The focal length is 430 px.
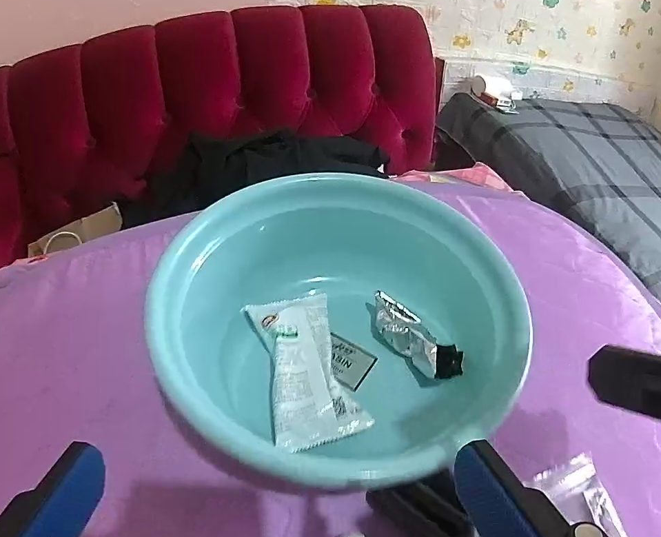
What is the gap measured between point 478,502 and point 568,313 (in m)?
0.38

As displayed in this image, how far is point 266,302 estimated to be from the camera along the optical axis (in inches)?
14.88

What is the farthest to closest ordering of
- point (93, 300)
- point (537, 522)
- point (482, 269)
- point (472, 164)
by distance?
point (472, 164) > point (93, 300) > point (482, 269) > point (537, 522)

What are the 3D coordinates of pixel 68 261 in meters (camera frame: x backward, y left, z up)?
(-0.407, 0.287, 0.015)

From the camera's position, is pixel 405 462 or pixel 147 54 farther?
pixel 147 54

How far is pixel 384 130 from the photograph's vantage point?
1.10 meters

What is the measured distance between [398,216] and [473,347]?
13.3 cm

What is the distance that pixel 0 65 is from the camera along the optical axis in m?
0.76

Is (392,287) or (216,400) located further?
(392,287)

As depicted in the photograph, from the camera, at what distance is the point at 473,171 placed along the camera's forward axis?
0.62m

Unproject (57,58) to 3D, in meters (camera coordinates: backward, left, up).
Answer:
(-0.761, 0.611, 0.524)

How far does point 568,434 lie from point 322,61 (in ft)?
3.16

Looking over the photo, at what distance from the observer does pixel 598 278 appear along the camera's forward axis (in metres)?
0.44

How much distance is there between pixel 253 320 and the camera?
360 mm

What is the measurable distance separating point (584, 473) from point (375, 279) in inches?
10.23

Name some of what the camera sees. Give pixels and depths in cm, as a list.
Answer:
- white packet (304, 378): 31.0 cm
- turquoise basin (208, 234): 33.2 cm
- purple table (43, 371): 31.0 cm
- red tufted headboard (215, 89): 91.3 cm

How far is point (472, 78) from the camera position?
4.183ft

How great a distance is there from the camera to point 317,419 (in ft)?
0.94
